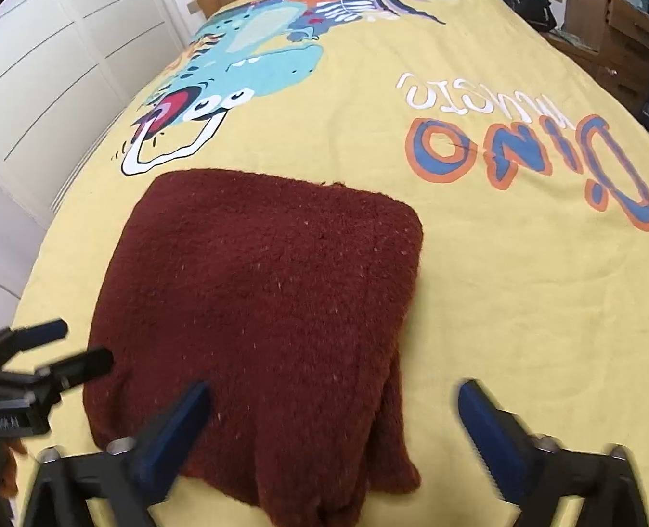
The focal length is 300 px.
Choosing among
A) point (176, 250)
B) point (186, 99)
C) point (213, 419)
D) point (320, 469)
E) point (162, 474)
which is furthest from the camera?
point (186, 99)

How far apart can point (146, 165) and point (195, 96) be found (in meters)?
0.23

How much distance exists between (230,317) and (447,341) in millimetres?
150

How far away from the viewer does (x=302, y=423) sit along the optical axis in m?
0.13

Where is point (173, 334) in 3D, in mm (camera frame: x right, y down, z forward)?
(-94, 42, 164)

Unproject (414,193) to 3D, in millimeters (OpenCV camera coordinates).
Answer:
(83, -67, 265)

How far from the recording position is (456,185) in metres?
0.26

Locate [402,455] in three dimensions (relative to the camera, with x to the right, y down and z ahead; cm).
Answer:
(4.7, 11.6, 14.9)

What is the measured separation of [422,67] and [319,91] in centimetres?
18.7

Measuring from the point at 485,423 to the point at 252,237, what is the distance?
16.2 centimetres

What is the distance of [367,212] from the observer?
0.18 m

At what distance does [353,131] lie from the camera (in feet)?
1.09

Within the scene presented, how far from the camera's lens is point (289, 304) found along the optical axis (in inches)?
6.14

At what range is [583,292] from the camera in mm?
181

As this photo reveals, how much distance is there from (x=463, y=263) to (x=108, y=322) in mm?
282

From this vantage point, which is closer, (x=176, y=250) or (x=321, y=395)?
(x=321, y=395)

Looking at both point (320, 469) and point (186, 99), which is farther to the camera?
point (186, 99)

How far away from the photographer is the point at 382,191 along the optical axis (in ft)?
0.90

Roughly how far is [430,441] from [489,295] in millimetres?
118

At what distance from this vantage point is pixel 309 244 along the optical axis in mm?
174

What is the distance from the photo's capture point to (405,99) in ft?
1.16

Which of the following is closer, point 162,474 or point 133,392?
point 162,474

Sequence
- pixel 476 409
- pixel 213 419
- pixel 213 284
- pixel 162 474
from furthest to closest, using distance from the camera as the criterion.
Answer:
pixel 213 284 → pixel 213 419 → pixel 476 409 → pixel 162 474
